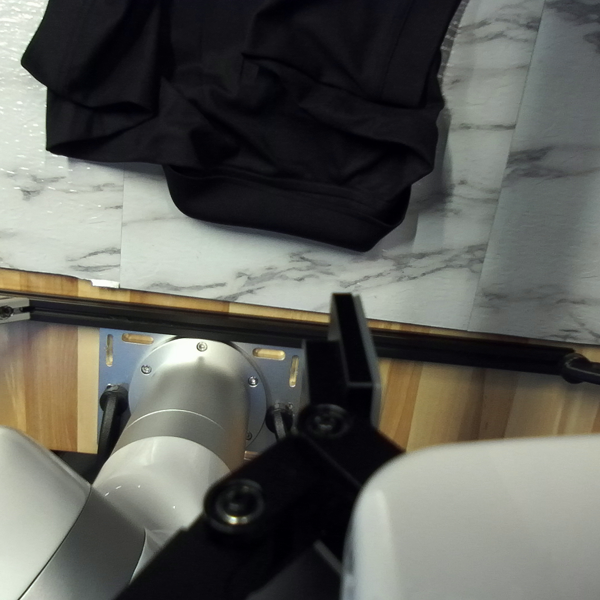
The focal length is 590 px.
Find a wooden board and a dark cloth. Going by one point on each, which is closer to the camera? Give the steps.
Wooden board: pixel (9, 374), depth ≈ 54.4 cm
Dark cloth: pixel (264, 94), depth ≈ 44.0 cm
Compare the depths: 44.0 < 54.4
Closer: dark cloth
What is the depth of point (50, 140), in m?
0.450
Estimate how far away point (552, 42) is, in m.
0.445
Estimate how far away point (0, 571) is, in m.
0.232
